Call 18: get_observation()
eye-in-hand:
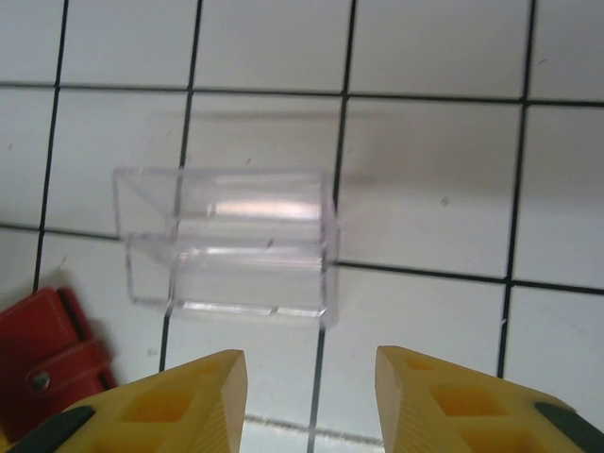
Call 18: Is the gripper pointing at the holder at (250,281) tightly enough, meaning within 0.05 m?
No.
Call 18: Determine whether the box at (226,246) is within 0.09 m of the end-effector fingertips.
No.
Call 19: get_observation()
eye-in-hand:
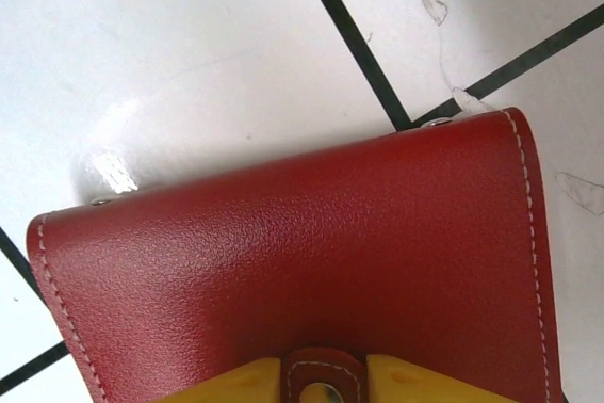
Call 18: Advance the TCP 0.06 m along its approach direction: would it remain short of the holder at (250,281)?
Yes.
